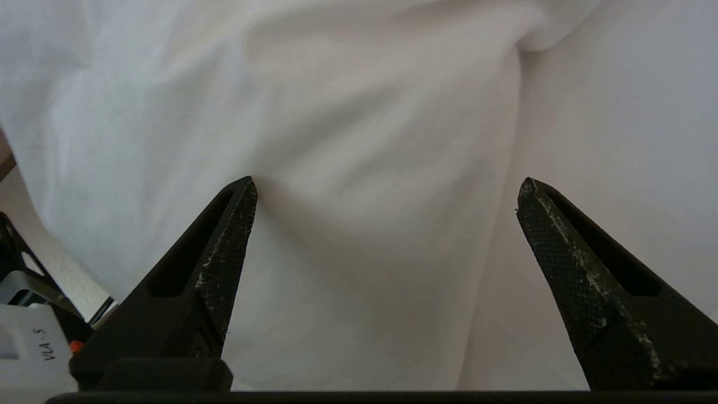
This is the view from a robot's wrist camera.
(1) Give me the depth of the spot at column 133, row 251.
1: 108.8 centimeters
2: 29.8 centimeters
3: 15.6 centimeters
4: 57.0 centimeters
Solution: 3
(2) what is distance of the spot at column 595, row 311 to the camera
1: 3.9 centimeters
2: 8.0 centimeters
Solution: 2
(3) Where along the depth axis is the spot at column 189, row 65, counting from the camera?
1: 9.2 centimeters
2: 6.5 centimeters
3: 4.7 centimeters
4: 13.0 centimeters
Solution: 4
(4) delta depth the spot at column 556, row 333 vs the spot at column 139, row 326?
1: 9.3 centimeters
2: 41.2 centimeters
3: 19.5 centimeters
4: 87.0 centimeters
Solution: 1
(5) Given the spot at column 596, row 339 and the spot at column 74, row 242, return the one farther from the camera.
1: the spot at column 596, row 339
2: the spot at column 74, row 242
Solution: 2
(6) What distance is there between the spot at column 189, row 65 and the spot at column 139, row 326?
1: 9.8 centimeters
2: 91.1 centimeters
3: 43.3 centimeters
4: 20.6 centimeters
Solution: 1
